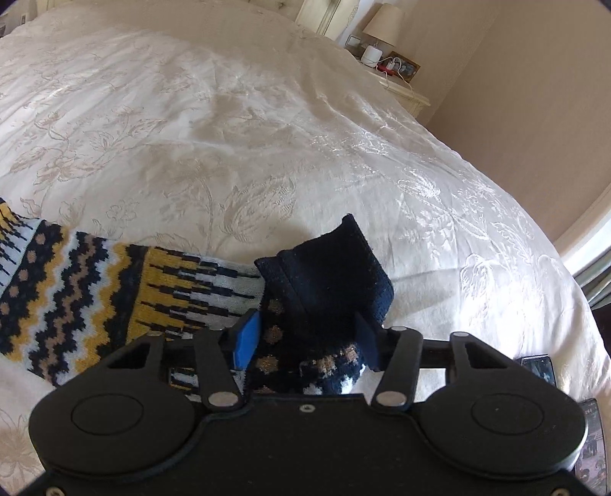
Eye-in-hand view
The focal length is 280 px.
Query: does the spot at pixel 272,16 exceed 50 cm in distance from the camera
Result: yes
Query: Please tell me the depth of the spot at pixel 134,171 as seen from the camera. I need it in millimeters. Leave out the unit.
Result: 228
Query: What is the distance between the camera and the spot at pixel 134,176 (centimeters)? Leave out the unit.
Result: 22.2
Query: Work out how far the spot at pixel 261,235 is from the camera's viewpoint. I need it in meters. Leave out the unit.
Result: 0.160
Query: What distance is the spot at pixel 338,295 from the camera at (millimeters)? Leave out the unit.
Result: 134
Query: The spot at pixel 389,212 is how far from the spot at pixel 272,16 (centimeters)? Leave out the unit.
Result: 120.9
